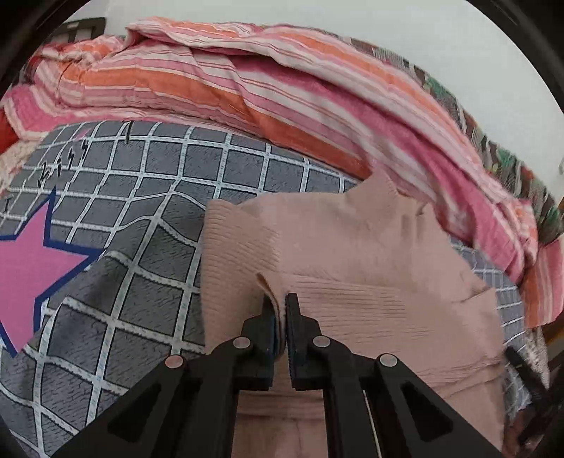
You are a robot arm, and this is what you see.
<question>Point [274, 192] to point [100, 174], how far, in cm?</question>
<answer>I'd say 18.9 centimetres.</answer>
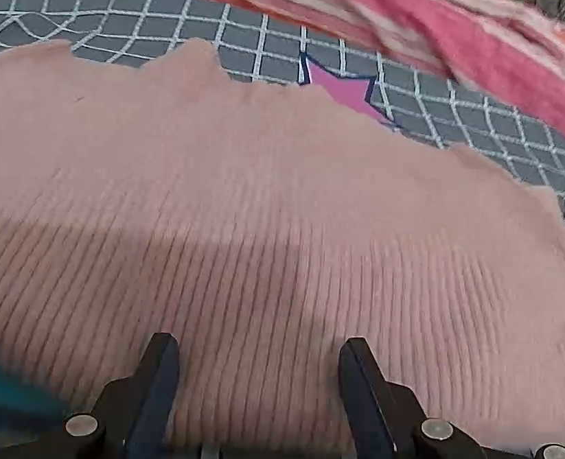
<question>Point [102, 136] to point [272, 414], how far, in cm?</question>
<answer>I'd say 13.1 centimetres.</answer>
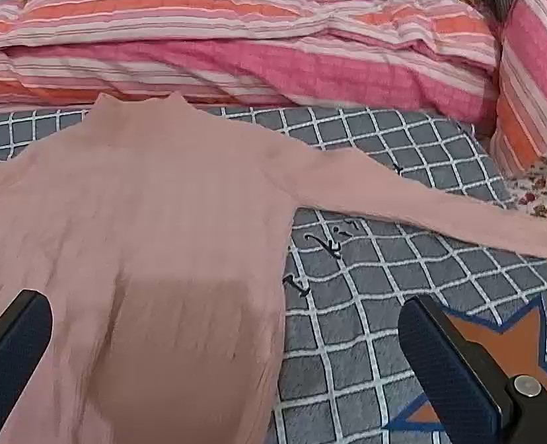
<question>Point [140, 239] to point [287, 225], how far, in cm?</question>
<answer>I'd say 15.0 centimetres.</answer>
